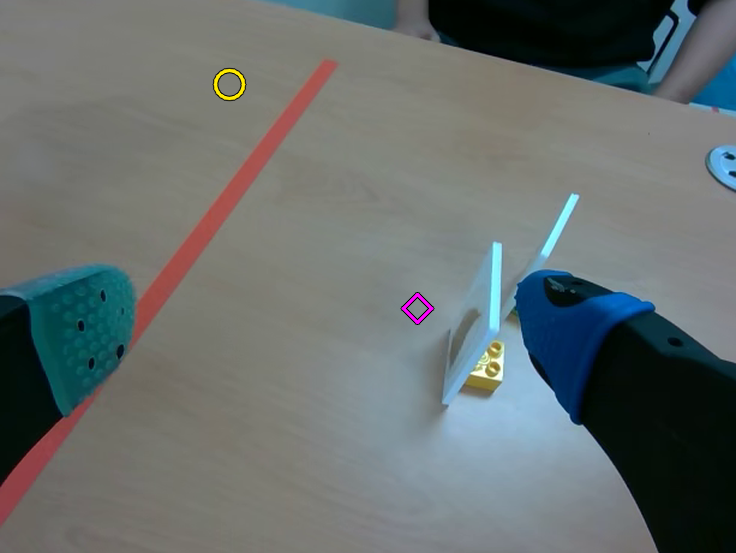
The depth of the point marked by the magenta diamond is 39.2cm.
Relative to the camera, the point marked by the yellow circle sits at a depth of 54.1cm.
